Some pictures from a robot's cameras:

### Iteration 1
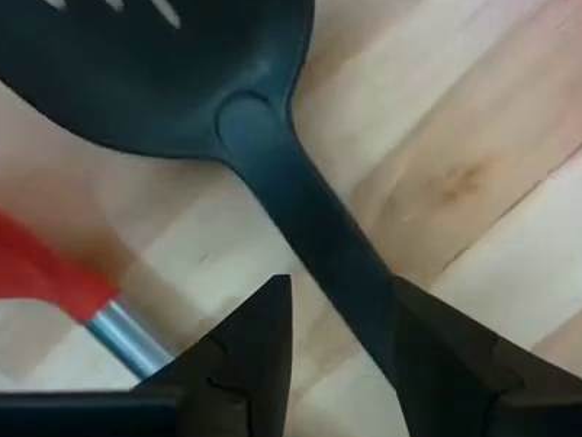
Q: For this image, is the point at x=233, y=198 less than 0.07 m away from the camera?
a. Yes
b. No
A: b.
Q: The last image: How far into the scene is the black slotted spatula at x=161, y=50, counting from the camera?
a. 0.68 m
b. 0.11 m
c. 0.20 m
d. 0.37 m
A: b.
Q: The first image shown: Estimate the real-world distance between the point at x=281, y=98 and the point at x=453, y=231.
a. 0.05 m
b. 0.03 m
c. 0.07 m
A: c.

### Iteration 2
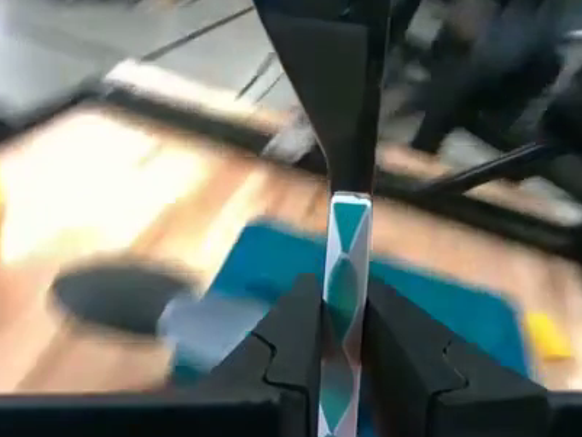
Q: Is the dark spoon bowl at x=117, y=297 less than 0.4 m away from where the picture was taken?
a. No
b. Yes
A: b.
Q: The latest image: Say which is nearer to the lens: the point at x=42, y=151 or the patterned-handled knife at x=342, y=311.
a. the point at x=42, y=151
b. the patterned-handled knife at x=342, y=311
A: b.

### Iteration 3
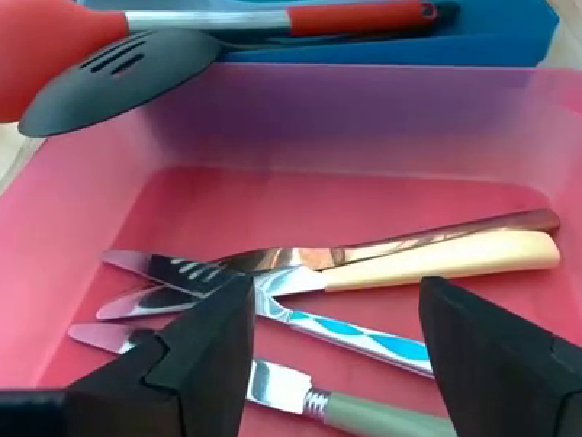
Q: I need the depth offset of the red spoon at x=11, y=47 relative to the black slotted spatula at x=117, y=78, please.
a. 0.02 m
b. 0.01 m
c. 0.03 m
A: c.
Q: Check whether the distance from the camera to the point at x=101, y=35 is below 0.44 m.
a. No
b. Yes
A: b.
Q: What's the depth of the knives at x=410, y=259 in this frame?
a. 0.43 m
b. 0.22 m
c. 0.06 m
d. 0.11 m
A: b.

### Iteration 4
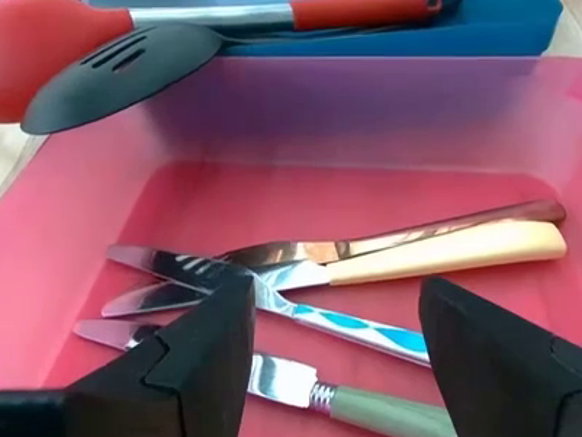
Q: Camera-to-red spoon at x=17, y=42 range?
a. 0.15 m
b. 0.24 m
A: b.
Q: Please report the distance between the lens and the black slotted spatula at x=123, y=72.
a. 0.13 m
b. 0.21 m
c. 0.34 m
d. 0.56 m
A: b.
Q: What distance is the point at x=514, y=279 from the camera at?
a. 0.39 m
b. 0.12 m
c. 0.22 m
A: c.
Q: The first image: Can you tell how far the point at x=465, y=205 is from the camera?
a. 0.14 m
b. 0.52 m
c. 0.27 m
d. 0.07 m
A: a.
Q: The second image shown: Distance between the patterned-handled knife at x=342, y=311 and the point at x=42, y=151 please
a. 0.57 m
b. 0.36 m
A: a.
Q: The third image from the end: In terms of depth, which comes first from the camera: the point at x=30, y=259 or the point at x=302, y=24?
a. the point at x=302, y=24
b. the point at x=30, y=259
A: a.
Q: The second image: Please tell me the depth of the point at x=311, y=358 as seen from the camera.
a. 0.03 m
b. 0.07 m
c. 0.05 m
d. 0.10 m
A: b.
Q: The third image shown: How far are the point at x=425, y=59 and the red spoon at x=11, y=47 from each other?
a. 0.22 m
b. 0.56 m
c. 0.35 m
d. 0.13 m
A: a.
